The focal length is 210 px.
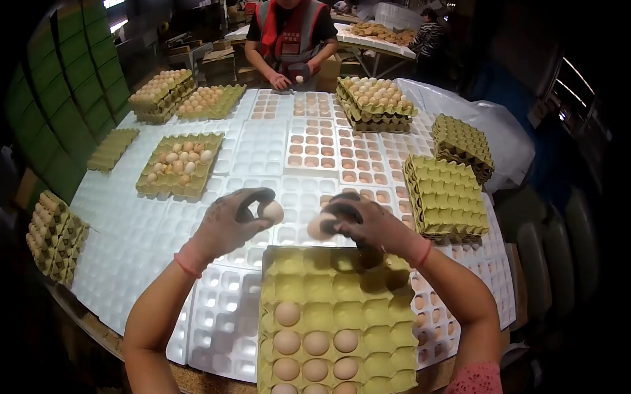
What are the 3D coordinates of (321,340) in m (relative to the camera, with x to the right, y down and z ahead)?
(0.012, 0.229, 0.271)

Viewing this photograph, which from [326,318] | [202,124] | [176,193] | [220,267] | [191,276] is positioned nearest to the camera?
[191,276]

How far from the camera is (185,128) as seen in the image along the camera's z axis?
752 mm

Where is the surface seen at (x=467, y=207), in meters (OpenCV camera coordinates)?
(0.488, 0.035, 0.531)

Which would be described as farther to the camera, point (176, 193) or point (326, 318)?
point (176, 193)

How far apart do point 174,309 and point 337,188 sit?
0.54m

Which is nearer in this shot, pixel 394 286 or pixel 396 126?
pixel 394 286

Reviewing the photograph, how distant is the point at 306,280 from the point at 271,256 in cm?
7.6

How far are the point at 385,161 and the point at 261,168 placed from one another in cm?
44.5

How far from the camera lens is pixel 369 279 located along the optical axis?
0.34 meters

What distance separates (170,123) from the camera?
2.564ft

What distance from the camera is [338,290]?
0.35 metres

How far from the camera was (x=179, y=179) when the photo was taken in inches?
21.53

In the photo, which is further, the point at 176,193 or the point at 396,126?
the point at 396,126

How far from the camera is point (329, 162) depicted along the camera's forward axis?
2.309 ft

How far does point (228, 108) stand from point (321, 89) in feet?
4.83

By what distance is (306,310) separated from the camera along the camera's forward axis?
0.30m

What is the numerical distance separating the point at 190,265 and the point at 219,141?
0.57 metres

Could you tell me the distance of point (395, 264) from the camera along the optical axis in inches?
15.23

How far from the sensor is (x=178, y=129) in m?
0.75

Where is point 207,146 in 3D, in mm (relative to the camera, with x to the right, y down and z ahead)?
(-383, -181, 647)

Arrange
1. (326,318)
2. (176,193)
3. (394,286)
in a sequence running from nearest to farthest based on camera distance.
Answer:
(326,318)
(394,286)
(176,193)

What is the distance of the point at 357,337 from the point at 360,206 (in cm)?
22.0
